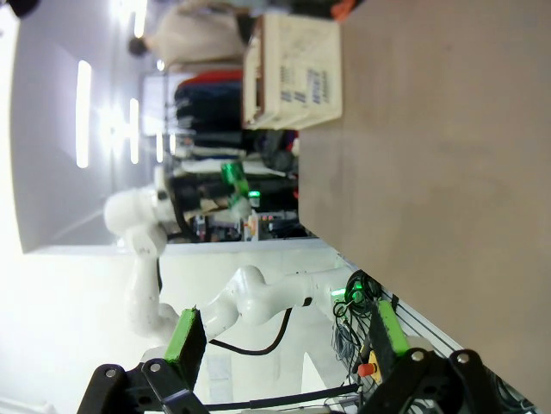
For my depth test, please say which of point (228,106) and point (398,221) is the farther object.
point (228,106)
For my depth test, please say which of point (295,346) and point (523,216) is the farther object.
point (295,346)
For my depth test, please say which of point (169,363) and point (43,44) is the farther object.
point (43,44)
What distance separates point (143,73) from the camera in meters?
3.02
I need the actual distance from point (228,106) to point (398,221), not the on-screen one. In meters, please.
1.58
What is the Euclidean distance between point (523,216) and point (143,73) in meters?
3.59
